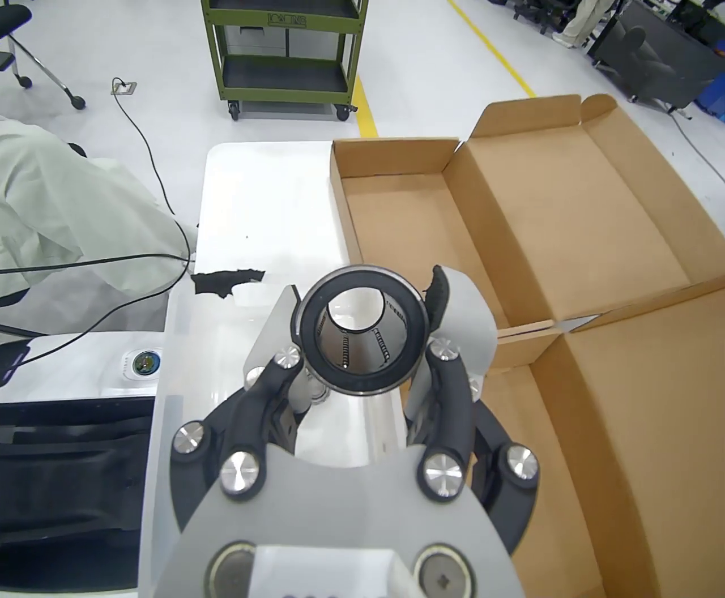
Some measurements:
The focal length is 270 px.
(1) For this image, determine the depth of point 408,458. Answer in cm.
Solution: 6.1
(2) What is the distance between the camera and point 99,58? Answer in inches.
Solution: 55.9
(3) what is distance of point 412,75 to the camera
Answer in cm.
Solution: 177.3
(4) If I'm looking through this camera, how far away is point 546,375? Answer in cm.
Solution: 31.8
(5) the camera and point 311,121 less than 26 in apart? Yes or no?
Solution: No.
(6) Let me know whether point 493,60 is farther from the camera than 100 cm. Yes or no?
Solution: Yes.
